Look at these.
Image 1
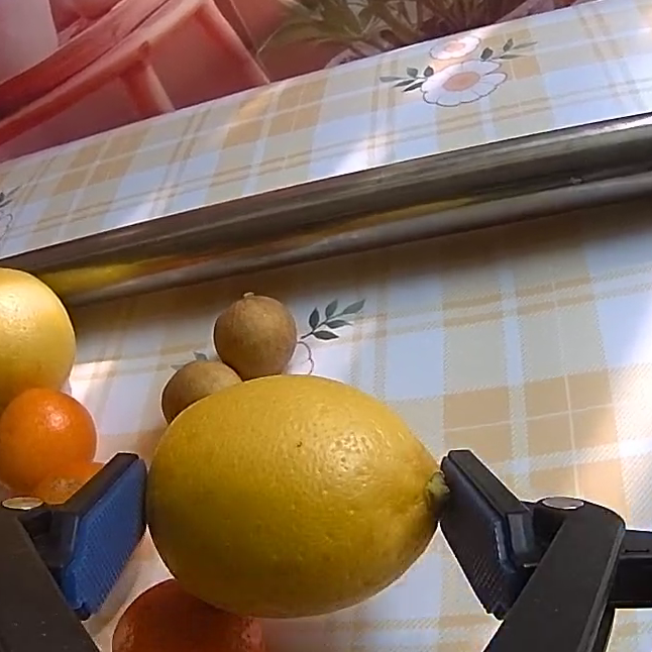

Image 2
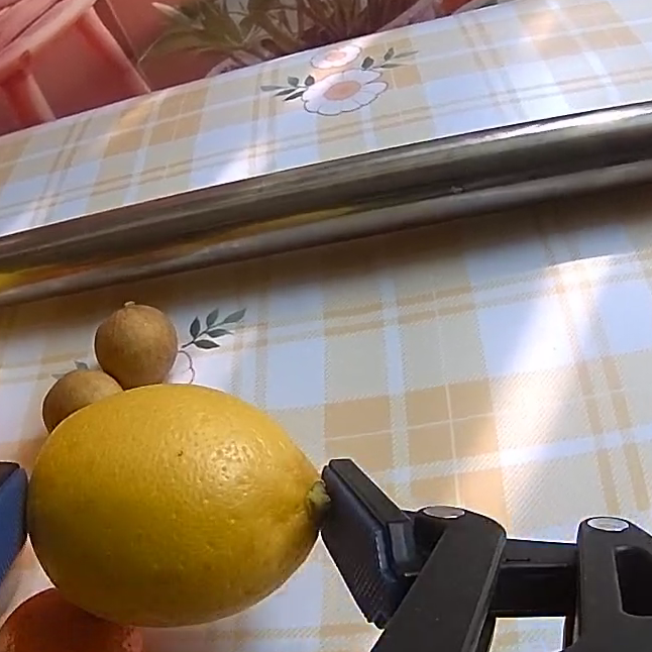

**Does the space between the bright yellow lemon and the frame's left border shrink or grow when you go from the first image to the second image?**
shrink

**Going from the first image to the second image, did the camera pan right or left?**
right

